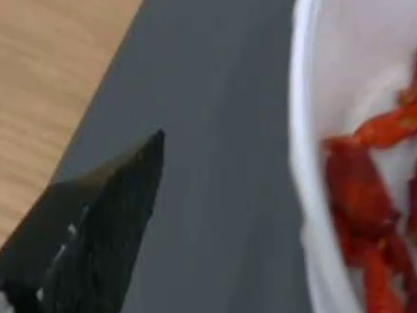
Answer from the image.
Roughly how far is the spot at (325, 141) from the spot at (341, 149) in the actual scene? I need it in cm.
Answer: It comes to 0.8 cm.
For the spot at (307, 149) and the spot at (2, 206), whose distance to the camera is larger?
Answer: The spot at (2, 206).
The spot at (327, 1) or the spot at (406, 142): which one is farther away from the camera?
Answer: The spot at (406, 142) lies farther out.
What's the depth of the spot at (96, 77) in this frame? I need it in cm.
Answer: 25.8 cm, roughly.
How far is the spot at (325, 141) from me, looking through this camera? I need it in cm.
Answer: Depth: 21.7 cm.
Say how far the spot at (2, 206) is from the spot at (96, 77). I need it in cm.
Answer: Straight line: 6.6 cm.
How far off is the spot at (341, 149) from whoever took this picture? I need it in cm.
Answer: Estimated at 21.4 cm.
